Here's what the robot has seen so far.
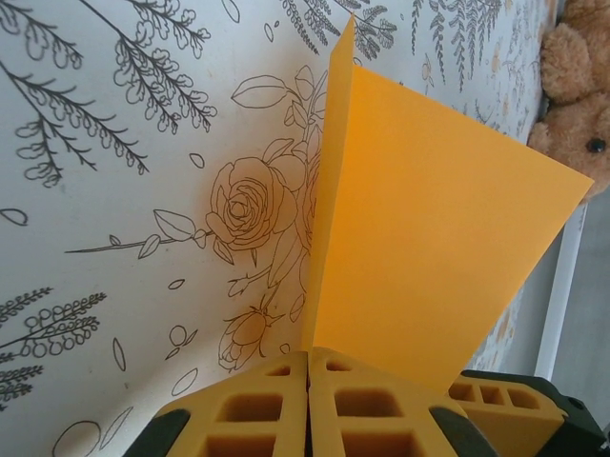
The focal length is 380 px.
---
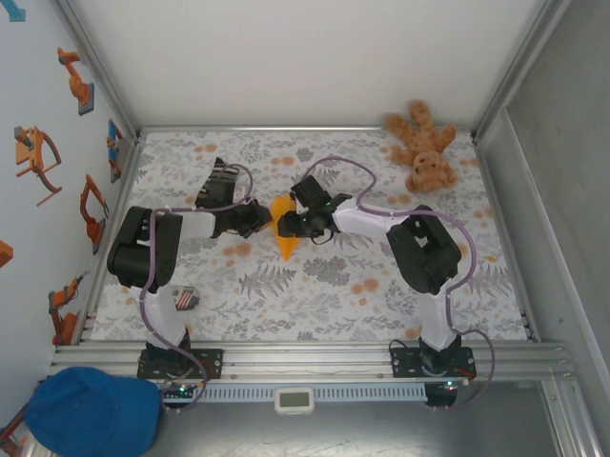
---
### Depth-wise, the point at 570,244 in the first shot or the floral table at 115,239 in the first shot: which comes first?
floral table at 115,239 in the first shot

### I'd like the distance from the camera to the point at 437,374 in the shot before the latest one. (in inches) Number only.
5.2

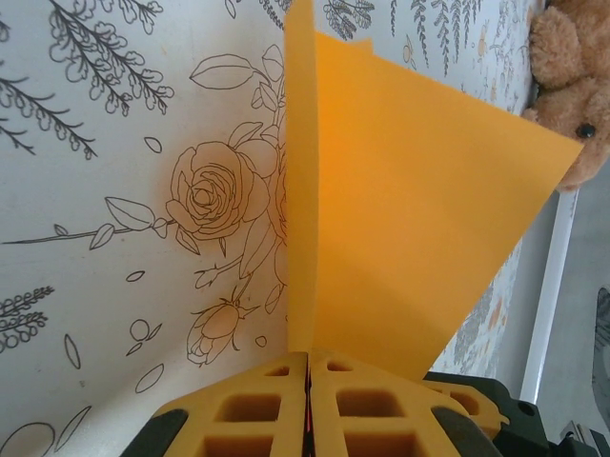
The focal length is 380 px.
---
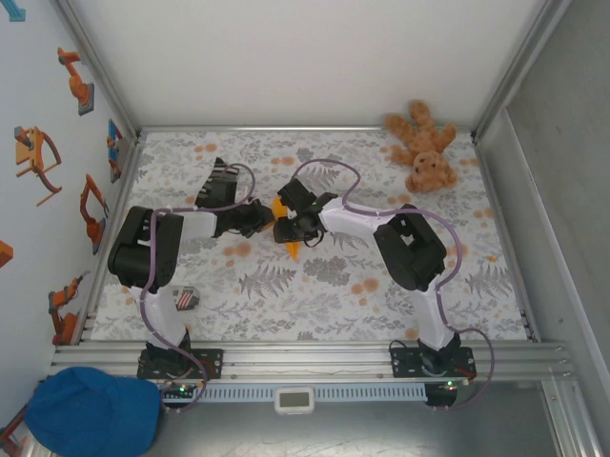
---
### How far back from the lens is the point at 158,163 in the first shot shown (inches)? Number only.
3.2

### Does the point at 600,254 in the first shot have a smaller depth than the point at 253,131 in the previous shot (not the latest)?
No

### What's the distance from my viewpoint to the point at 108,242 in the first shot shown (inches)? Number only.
3.0

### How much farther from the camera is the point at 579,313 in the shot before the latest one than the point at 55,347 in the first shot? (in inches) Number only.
22.0

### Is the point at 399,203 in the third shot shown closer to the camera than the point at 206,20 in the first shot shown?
No

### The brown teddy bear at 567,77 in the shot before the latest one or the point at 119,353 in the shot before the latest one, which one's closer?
point at 119,353 in the shot before the latest one

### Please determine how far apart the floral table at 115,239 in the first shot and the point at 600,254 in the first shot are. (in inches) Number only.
30.2

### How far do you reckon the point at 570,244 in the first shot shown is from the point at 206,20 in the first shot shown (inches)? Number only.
29.5

